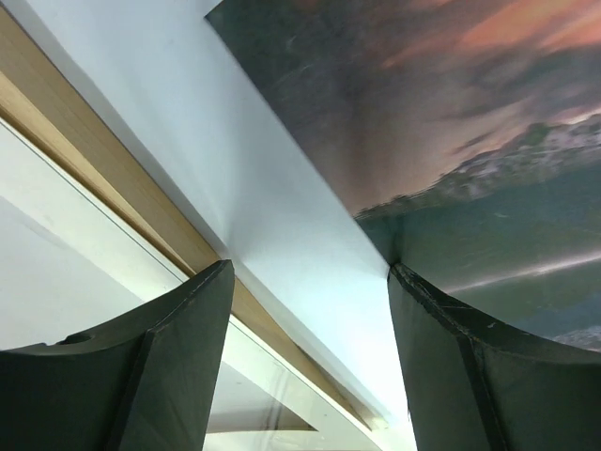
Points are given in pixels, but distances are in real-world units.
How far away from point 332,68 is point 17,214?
0.437ft

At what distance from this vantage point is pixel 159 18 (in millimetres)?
90

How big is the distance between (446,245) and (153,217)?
10.4 centimetres

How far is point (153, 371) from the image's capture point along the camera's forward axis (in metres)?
0.08

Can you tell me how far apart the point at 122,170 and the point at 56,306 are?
118mm

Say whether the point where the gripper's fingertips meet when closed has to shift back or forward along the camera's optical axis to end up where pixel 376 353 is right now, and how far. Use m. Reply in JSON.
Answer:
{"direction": "forward", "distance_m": 0.042}

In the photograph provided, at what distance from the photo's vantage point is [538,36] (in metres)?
0.08

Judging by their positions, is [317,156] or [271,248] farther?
[271,248]

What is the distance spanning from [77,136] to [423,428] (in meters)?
0.13

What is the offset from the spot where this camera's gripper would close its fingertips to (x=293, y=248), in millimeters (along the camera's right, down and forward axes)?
(-6, -10, -7)

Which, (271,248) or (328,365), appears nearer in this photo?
(271,248)

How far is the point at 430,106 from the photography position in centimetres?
9.6

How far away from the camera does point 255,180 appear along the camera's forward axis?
4.77 inches

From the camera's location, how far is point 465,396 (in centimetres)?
7.3

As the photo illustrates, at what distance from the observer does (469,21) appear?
82mm

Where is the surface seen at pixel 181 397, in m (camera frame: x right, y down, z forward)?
(-0.032, 0.044, 0.093)

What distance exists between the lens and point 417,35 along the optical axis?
85 millimetres

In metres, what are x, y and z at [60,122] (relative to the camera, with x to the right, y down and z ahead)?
(-0.071, -0.030, 0.106)

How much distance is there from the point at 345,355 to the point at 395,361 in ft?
0.09

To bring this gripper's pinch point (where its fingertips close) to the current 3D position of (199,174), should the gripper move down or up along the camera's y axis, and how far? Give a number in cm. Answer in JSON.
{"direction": "up", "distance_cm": 3.6}

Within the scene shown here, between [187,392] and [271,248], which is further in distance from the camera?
[271,248]

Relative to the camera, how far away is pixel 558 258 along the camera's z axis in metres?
0.13

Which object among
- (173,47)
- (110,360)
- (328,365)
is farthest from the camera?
(328,365)

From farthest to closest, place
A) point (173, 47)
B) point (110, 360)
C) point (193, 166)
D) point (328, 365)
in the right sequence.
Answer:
point (328, 365) > point (193, 166) > point (173, 47) > point (110, 360)

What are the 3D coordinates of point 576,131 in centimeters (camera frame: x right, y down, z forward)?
(7.2, -2.5, 9.6)

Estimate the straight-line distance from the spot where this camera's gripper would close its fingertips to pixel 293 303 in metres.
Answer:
0.03

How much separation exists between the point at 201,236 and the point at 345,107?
78 mm
